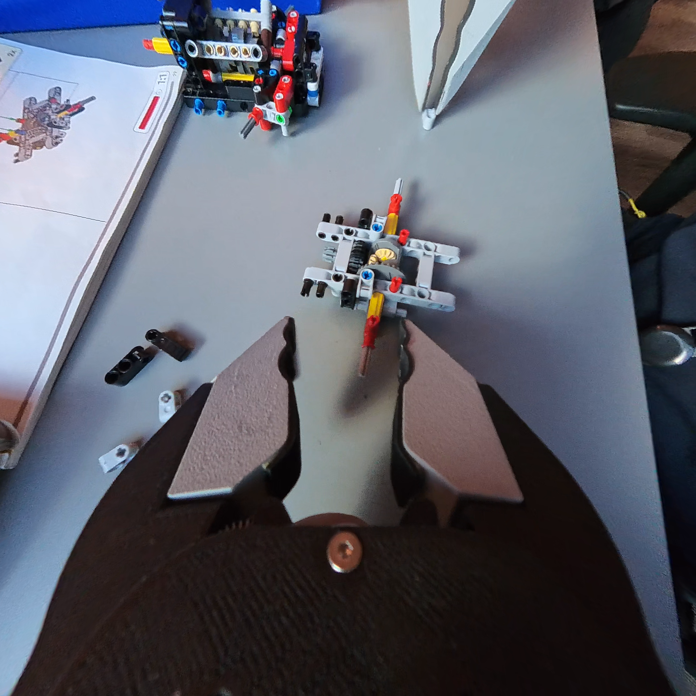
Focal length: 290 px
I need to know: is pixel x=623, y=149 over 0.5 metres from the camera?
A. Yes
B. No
A. Yes
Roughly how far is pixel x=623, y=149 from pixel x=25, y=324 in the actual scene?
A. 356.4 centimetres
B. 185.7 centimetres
B. 185.7 centimetres
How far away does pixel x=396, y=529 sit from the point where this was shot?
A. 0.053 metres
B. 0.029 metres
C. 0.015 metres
A. 0.053 metres
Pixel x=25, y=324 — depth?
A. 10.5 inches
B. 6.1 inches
B. 6.1 inches
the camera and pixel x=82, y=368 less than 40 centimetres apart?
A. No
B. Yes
B. Yes
